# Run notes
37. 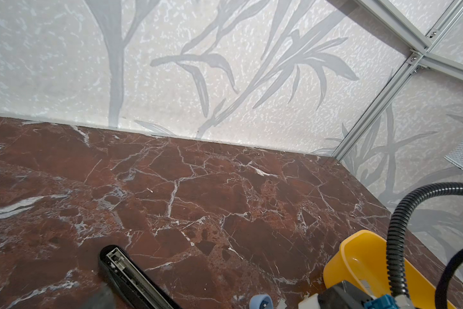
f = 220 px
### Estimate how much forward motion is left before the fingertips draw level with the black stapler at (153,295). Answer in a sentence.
Moving straight along its axis, the tool tip reaches the level of the black stapler at (153,295) after 8.9 cm.

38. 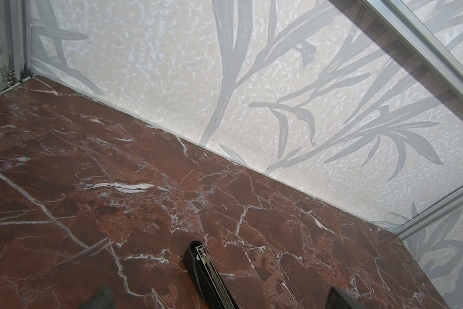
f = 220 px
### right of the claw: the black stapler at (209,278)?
no

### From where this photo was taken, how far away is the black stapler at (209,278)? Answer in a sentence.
The distance between the lens and the black stapler at (209,278) is 27.1 cm.

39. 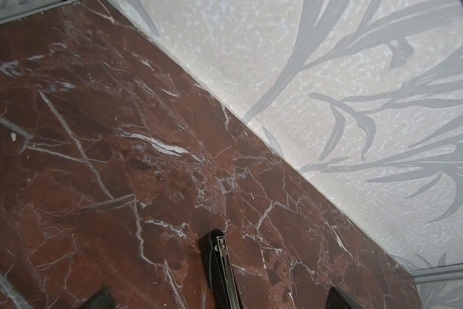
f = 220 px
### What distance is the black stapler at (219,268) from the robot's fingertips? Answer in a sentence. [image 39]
The straight-line distance between the gripper tips and the black stapler at (219,268) is 17.2 cm.

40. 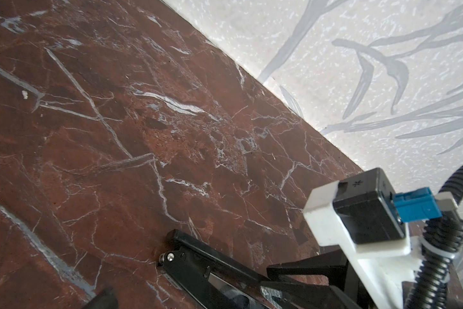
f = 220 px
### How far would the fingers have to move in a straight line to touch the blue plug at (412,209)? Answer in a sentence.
The gap between the jaw tips and the blue plug at (412,209) is about 10.9 cm.

